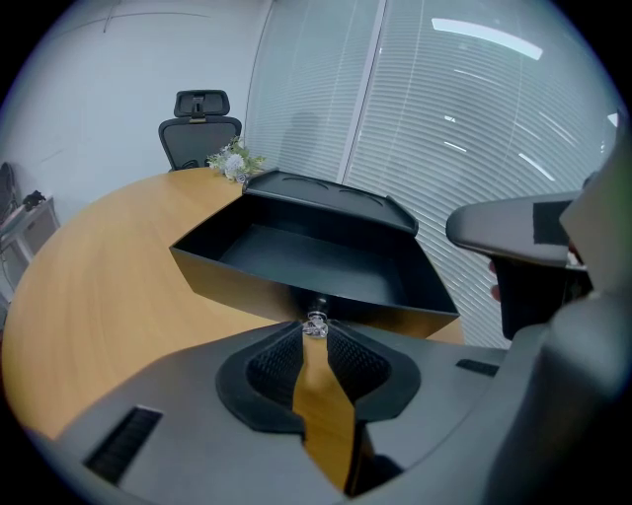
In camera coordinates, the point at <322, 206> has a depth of 7.0 inches.
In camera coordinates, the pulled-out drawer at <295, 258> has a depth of 7.0 inches.
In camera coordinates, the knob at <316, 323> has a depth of 4.0 inches.
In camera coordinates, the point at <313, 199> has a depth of 7.2 inches.
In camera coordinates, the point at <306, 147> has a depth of 28.8 inches.
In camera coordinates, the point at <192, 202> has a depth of 10.2 inches.
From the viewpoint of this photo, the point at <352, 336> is 2.9 inches away.
